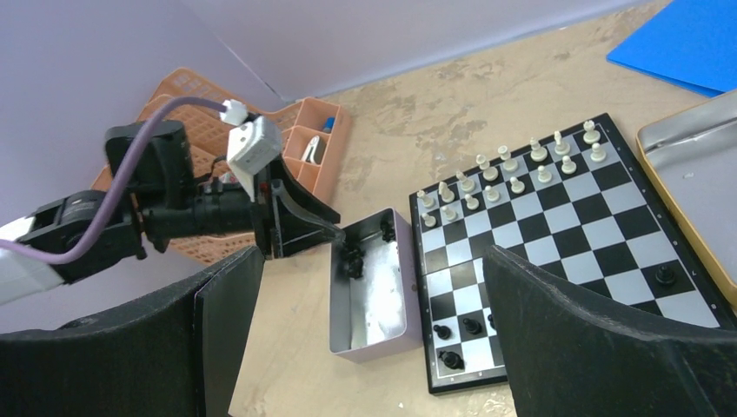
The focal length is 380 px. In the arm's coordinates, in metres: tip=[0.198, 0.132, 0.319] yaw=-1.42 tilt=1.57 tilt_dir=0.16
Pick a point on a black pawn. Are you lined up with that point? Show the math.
Black pawn: at (441, 329)
Where the gripper would land, going straight down: (551, 396)
Error right in the image ≈ -0.097 m
Error up in the image ≈ 0.080 m
Image right, in the arm's axes = (cos(yaw), sin(yaw)) = (cos(-1.42), sin(-1.42)) = (0.150, -0.989)
Image up, in the arm's axes = (-sin(yaw), cos(yaw)) = (0.989, 0.150)
Move = error right × image right + error up × image up = -0.097 × (0.150, -0.989) + 0.080 × (0.989, 0.150) = (0.065, 0.108) m
Goal = tip + move = (0.198, 0.132) + (0.065, 0.108) = (0.263, 0.240) m
Distance to move = √(0.065² + 0.108²) = 0.126 m
Lined up (within 0.02 m)? 0.126 ≥ 0.02, so no
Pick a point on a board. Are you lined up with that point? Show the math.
Board: at (587, 223)
Where the gripper would land, going straight down: (551, 396)
Error right in the image ≈ 0.082 m
Error up in the image ≈ 0.164 m
Image right, in the arm's axes = (cos(yaw), sin(yaw)) = (cos(-1.42), sin(-1.42)) = (0.150, -0.989)
Image up, in the arm's axes = (-sin(yaw), cos(yaw)) = (0.989, 0.150)
Move = error right × image right + error up × image up = 0.082 × (0.150, -0.989) + 0.164 × (0.989, 0.150) = (0.174, -0.056) m
Goal = tip + move = (0.198, 0.132) + (0.174, -0.056) = (0.372, 0.076) m
Distance to move = √(0.174² + (-0.056)²) = 0.183 m
Lined up (within 0.02 m)? 0.183 ≥ 0.02, so no
